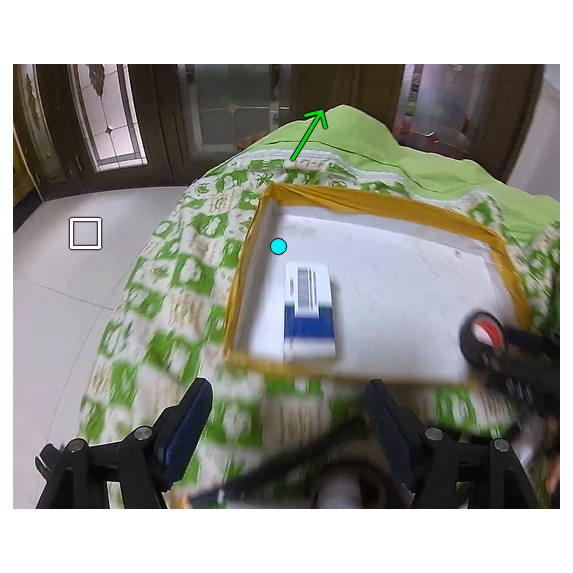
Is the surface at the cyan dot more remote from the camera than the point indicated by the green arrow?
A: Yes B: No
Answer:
B: No
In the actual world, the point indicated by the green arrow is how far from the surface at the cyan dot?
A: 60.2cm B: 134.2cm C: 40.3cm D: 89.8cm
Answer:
D: 89.8cm
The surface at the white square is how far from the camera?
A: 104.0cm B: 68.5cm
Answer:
A: 104.0cm
